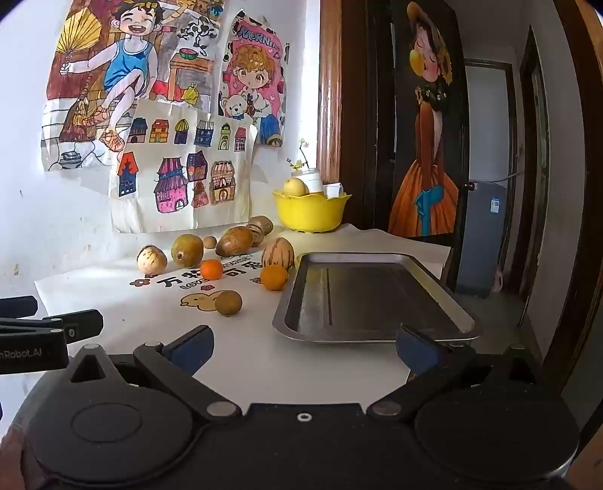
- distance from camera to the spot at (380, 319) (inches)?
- From where the picture was taken, the spot at (380, 319) is about 11.3 in away.
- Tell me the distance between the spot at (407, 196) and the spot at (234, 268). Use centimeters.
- The direct distance between the spot at (407, 196) and the spot at (234, 268) works out to 91.6 cm.
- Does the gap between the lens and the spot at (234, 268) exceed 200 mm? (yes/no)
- Yes
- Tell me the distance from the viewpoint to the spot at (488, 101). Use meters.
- In this image, the depth of the spot at (488, 101) is roughly 1.842 m.
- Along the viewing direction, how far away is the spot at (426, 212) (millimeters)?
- The depth of the spot at (426, 212) is 1221 mm.
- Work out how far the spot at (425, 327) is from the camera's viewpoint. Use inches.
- From the viewpoint of this photo, the spot at (425, 327) is 10.4 in away.
